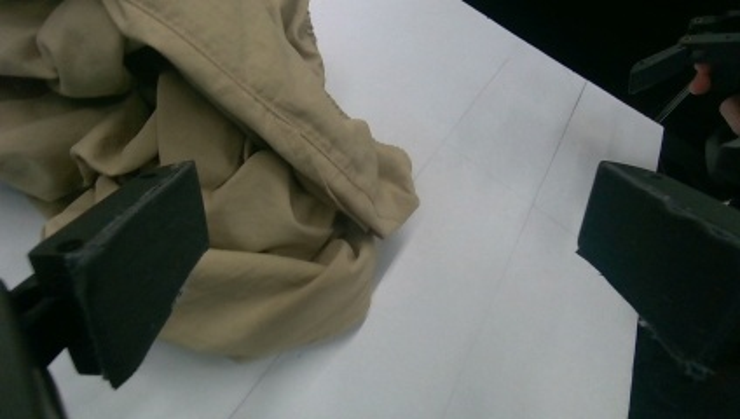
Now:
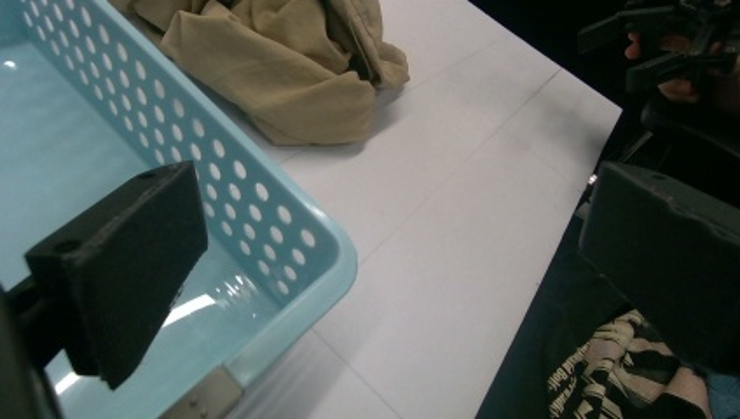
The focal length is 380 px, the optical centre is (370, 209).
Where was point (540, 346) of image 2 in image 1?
out of view
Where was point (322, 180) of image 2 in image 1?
[316, 403]
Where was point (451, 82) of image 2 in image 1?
[463, 148]
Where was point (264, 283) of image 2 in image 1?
out of view
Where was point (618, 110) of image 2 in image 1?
[659, 129]
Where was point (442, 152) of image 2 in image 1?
[469, 280]
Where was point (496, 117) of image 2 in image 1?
[525, 189]
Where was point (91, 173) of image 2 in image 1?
out of view
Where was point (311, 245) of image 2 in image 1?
out of view
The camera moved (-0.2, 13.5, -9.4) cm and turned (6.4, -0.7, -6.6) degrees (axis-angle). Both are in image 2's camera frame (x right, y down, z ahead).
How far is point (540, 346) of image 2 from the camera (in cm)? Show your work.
In image 1: out of view, so can't triangulate
Estimated depth: about 27.5 cm
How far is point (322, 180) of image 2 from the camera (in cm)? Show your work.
In image 1: (316, 403)
Lens distortion: small
Without the rotation = (316, 403) rotated by (-6.4, 0.7, 6.6) degrees = (291, 451)
Parallax in y = 451 - 180 = 271 px
Pixels from centre = 451 - 209 = 242 px
Depth = (focal length * move down - pixels from centre * move ahead) / parallax = (380 * 13.5 - 242 * (-9.4)) / 271 = (5130 - (-2274.8)) / 271 = 7404.8 / 271 = 27.3 cm
